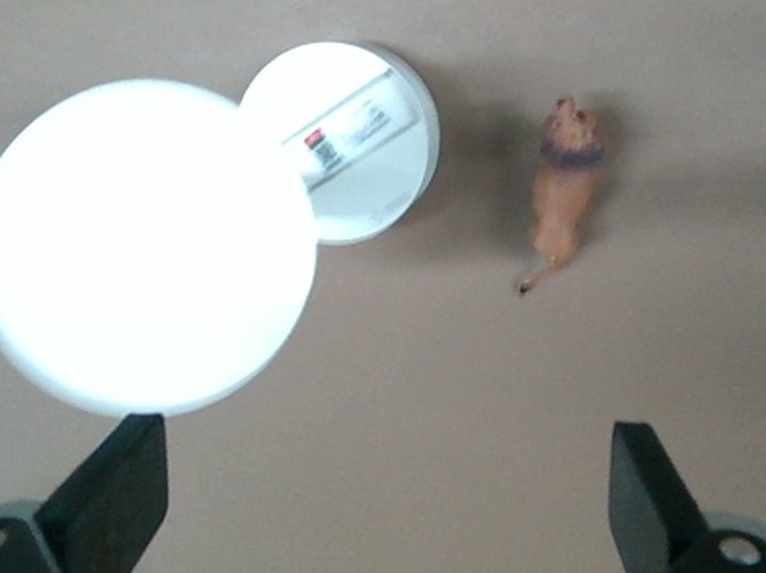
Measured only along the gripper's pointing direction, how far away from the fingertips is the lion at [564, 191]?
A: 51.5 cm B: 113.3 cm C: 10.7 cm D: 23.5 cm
D
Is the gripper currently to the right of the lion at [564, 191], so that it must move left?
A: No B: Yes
A
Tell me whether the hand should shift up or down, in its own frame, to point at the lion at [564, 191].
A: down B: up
B
